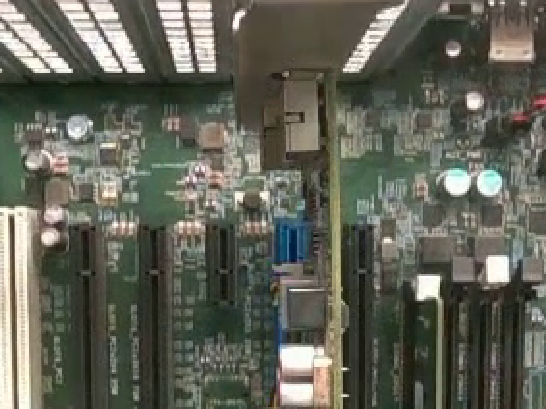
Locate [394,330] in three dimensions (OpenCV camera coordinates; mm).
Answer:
(37, 39, 233)

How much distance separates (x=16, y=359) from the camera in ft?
0.709

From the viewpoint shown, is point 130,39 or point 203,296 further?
point 203,296

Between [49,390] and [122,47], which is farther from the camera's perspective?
[49,390]

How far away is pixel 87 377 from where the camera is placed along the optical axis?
0.742 ft

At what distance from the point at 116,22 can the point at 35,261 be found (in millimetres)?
84

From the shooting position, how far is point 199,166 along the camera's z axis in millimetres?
234

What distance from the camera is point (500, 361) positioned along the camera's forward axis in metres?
0.233

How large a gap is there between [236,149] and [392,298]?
66 mm

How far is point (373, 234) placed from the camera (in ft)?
0.746

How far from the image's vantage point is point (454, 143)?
239 mm

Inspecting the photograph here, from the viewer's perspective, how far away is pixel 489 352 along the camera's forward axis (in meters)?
0.232

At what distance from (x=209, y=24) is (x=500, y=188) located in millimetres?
103

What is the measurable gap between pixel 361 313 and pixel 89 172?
0.305 feet

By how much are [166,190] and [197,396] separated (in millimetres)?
64

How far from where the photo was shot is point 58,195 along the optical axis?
229 mm

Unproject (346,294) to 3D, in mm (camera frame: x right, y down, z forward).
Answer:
(22, 28, 231)

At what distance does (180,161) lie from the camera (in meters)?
0.234

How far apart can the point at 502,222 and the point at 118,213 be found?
0.387ft

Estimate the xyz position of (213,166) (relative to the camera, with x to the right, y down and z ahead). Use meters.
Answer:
(-0.018, -0.011, 0.234)
